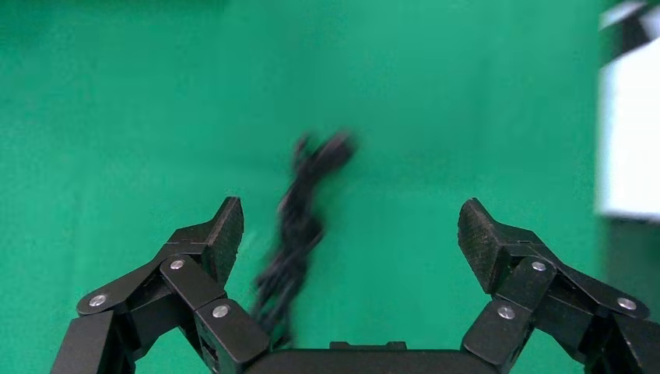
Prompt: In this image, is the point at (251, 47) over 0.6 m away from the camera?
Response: No

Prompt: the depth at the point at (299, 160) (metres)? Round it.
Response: 0.29 m

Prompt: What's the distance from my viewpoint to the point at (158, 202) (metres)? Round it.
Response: 0.29 m

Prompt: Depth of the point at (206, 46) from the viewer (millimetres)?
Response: 284 mm

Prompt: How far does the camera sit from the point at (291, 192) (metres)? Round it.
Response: 0.29 m

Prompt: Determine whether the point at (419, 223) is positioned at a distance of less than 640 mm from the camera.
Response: Yes

